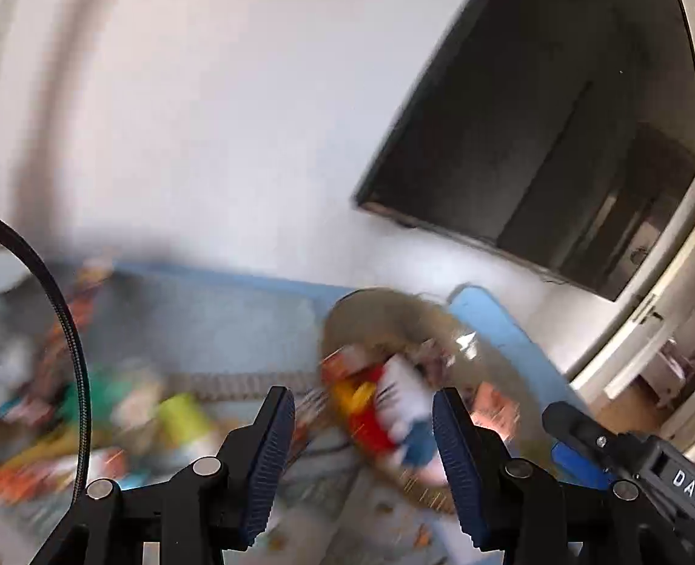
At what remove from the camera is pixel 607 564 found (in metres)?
0.04

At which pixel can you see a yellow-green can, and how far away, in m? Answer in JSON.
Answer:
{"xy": [188, 417], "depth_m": 0.240}

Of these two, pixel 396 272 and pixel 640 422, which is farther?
pixel 640 422

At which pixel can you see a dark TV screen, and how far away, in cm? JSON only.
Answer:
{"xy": [558, 127], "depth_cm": 35.4}

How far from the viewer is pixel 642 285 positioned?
128.5 cm

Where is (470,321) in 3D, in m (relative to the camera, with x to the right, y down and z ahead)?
(0.195, 0.062, 0.569)

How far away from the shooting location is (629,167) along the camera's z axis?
0.47 m

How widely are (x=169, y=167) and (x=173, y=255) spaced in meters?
0.10

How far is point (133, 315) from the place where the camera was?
11.29 inches

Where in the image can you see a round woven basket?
(498, 375)

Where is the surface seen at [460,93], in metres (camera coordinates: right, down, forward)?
(0.095, -0.163, 0.280)

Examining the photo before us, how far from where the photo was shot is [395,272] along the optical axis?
21.37 inches

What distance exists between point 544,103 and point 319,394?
37.4 cm

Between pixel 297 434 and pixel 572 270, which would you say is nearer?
pixel 297 434

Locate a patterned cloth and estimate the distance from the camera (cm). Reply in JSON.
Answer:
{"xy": [365, 552], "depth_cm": 22.3}

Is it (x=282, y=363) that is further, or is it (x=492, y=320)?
(x=492, y=320)

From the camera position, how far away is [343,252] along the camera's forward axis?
1.563 feet

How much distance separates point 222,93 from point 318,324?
0.27 m

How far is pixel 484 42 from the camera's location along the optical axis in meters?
0.25

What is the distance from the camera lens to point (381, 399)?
0.25m

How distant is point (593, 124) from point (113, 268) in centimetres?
56.4
